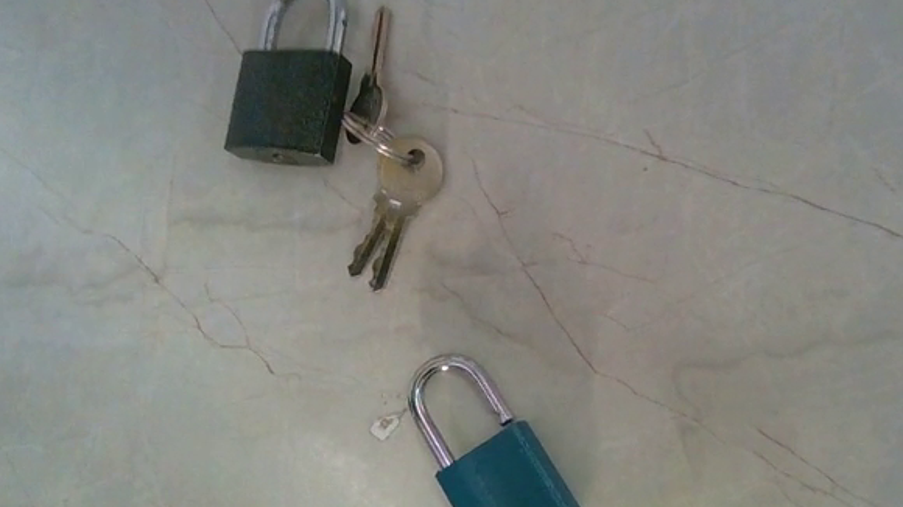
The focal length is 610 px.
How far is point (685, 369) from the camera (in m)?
0.13
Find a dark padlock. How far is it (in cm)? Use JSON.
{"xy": [290, 101], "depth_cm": 15.9}
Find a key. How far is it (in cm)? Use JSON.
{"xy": [369, 103], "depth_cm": 16.1}
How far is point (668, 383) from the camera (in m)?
0.13
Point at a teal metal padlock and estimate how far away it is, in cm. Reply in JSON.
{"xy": [503, 487], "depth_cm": 13.3}
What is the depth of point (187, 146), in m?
0.18
